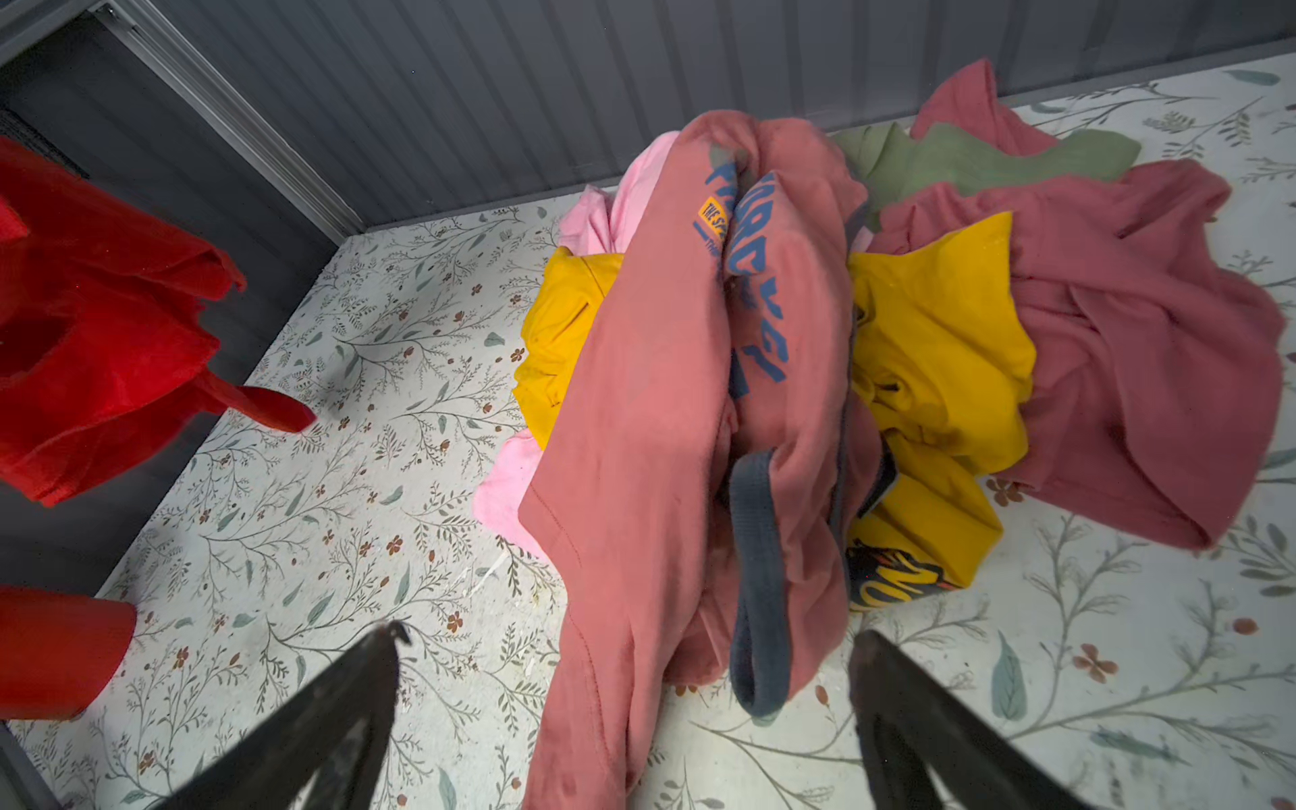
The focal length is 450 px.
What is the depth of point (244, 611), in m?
0.440
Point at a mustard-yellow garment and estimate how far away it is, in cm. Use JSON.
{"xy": [578, 277], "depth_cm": 36.1}
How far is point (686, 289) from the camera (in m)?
0.212
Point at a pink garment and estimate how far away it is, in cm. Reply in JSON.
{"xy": [497, 499], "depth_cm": 37.8}
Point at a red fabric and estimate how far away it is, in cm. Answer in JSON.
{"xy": [105, 344], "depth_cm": 28.1}
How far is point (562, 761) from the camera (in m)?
0.263
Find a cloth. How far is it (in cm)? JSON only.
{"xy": [942, 361], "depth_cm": 23.0}
